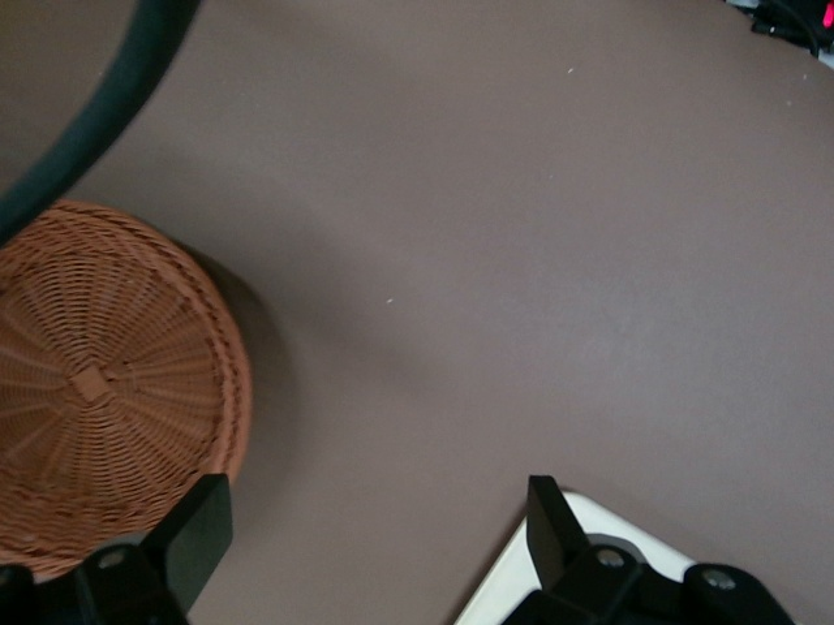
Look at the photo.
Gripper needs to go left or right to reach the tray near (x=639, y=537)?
right

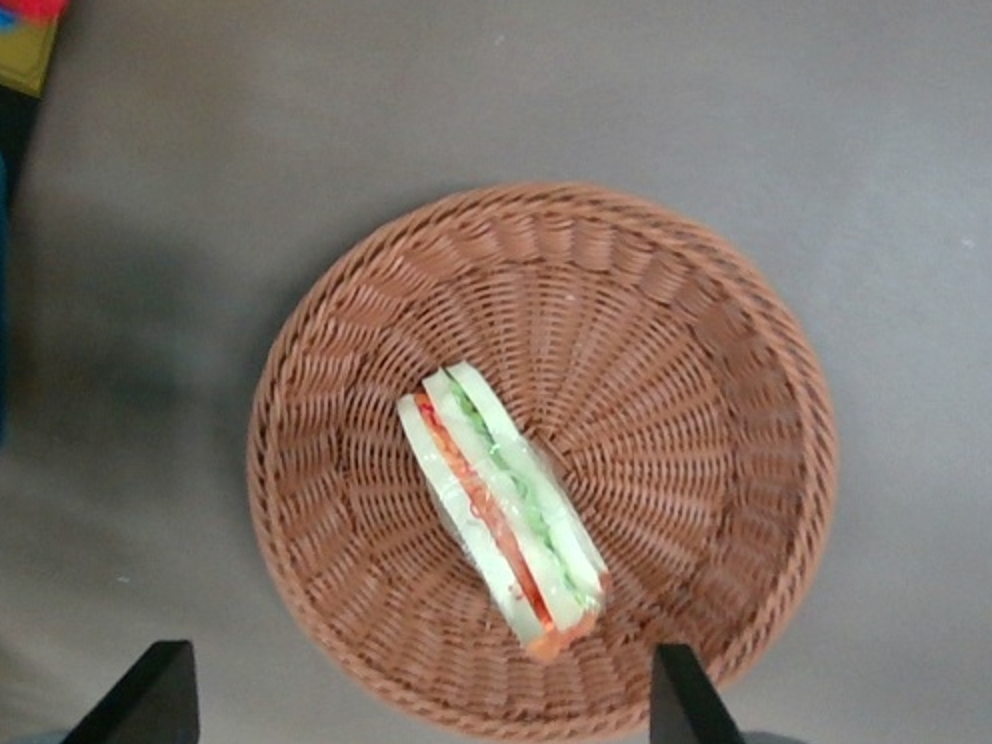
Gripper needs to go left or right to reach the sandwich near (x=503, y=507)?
right

